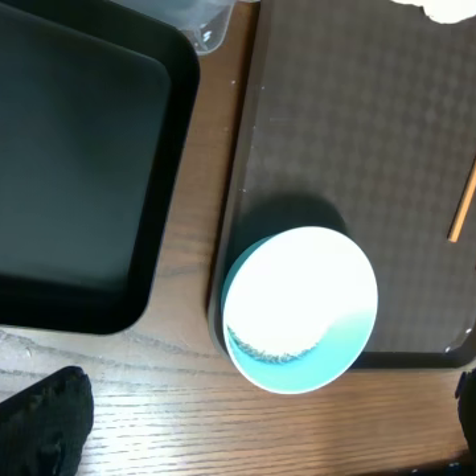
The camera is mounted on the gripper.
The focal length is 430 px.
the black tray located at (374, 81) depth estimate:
0.350 m
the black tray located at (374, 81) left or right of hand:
Right
